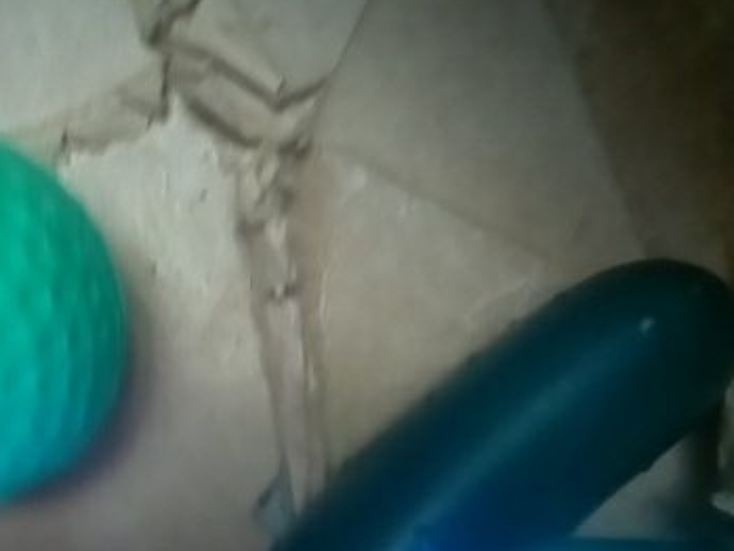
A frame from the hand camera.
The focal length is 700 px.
Is the gap between the camera and the point at pixel (480, 505) smaller than 0.04 m? (yes/no)
no
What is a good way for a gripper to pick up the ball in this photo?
Gently grip opposite sides
What is the direct line distance between pixel (337, 245) and the point at pixel (480, 505), in m? Roughly is fine.
~0.04 m
Quick check: how far is pixel (207, 373) from pixel (621, 341), in m? Roughly is fine.
~0.05 m
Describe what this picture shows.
A dimpled green ball is partly in view at the left and a dark, smooth, rounded object at the lower right, on a pale surface with cracked, stone-like seams.
Need depth of pixel (419, 85) from the camera. Report lengths in m. Roughly is fine.
~0.10 m
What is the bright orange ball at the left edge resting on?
The ball is green, not orange; it's on a pale, cracked-looking surface
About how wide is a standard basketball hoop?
A standard basketball hoop is about 46 centimetres (18 inches) across on the inside.
